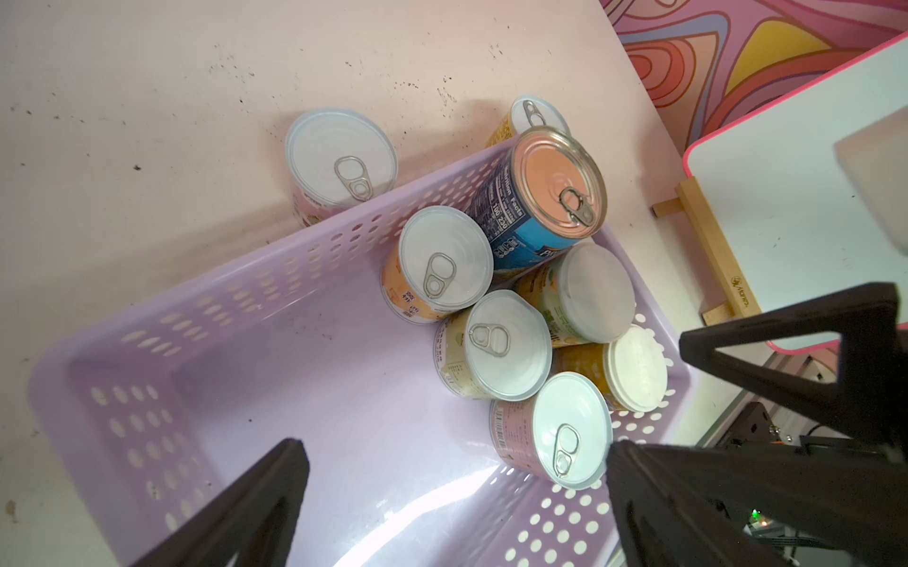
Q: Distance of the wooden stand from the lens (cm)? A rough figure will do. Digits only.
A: 40
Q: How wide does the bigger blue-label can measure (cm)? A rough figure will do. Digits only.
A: 10
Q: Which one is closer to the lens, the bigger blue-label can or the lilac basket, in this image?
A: lilac basket
